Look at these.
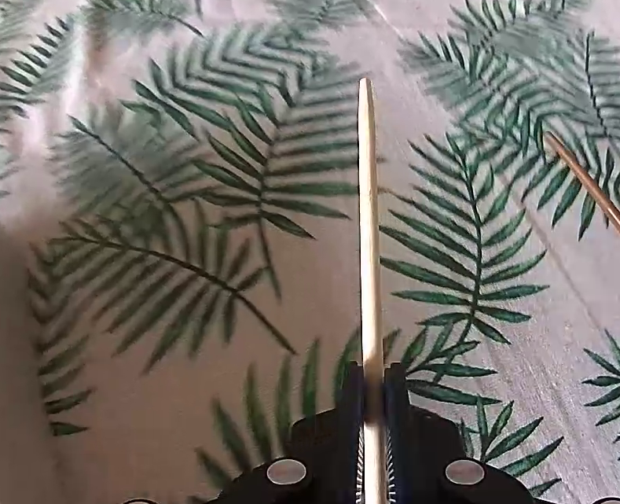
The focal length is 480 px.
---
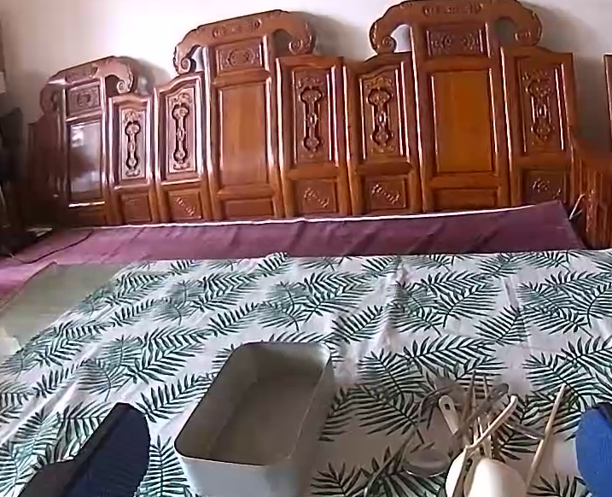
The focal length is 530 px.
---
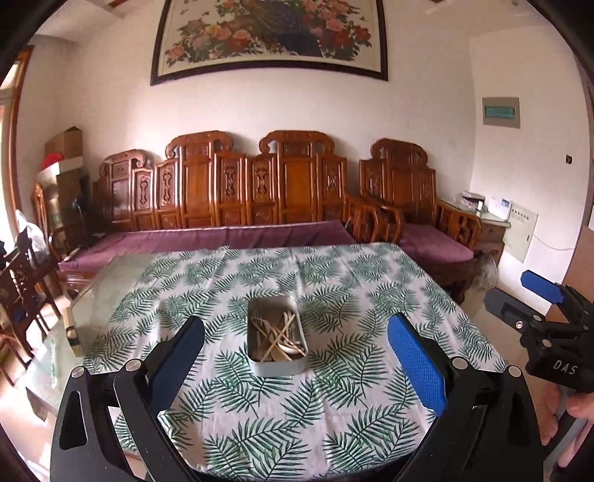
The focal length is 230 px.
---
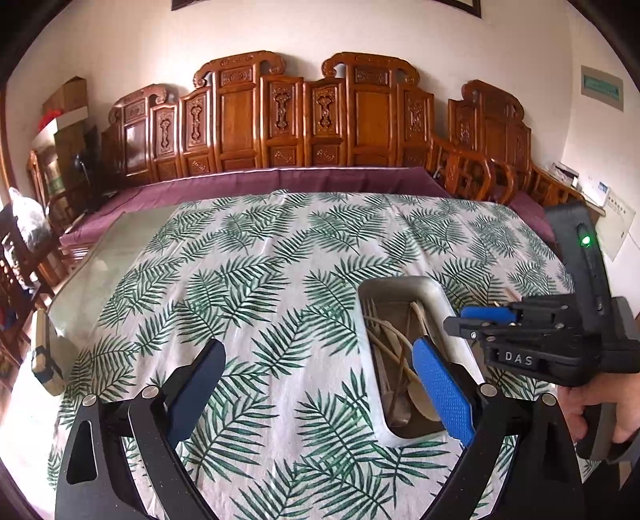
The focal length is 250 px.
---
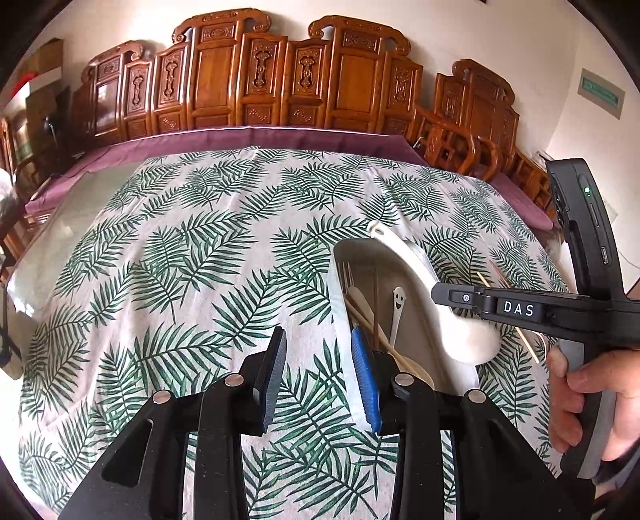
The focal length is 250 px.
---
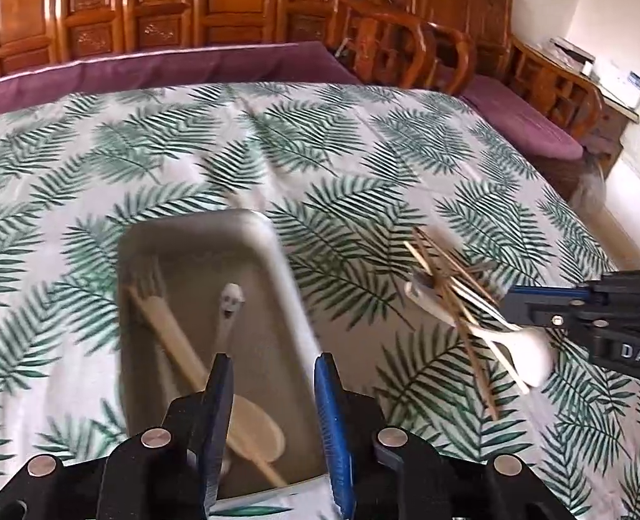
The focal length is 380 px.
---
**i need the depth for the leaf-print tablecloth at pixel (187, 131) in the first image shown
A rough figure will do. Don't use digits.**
Twenty-four centimetres.

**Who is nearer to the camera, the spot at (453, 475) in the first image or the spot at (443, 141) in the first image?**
The spot at (453, 475) in the first image.

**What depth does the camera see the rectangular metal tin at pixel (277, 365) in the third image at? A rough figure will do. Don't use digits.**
Forty centimetres.

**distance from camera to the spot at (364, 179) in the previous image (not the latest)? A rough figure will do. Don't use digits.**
Fifty-one centimetres.

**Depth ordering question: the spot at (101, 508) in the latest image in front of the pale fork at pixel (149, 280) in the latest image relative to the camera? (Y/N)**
Y.

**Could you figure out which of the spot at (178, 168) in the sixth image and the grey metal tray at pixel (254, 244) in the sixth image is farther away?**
The spot at (178, 168) in the sixth image.

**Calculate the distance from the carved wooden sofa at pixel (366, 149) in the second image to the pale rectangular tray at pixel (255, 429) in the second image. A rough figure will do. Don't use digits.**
One hundred eighteen centimetres.

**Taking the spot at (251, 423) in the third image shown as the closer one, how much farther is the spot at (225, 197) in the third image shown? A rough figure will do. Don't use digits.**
One hundred seventeen centimetres.

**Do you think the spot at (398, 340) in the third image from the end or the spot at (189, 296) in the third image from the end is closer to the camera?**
The spot at (398, 340) in the third image from the end.

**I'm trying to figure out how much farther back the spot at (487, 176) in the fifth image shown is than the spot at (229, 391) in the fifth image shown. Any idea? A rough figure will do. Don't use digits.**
Sixty-seven centimetres.

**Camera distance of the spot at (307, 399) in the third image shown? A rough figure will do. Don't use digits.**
Thirty-seven centimetres.

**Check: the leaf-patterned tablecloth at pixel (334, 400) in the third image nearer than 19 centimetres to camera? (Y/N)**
N.

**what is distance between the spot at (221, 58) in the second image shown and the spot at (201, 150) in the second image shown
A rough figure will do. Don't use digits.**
Thirty-three centimetres.

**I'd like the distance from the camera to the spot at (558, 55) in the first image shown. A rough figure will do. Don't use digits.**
Twenty-eight centimetres.

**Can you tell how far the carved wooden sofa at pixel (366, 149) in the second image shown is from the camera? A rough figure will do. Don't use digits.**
One hundred sixty centimetres.

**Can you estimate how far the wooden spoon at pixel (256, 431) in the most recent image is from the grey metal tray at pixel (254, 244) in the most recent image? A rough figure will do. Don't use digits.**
Sixteen centimetres.

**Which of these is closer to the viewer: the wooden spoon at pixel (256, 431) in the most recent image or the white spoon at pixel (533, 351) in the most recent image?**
The wooden spoon.

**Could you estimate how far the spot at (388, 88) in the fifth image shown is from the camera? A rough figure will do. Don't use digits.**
Ninety-six centimetres.

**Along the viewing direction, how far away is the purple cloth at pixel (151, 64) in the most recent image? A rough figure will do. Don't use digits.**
Eighty-nine centimetres.

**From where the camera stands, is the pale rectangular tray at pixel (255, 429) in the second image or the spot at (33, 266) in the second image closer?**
The pale rectangular tray at pixel (255, 429) in the second image.

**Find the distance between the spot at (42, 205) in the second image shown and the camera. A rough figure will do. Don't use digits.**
Two hundred six centimetres.

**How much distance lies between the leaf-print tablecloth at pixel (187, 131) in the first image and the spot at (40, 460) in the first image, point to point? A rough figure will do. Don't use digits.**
Seventeen centimetres.

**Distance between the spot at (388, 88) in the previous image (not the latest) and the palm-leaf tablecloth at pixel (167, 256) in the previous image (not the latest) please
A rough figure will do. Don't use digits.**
One hundred twenty-six centimetres.

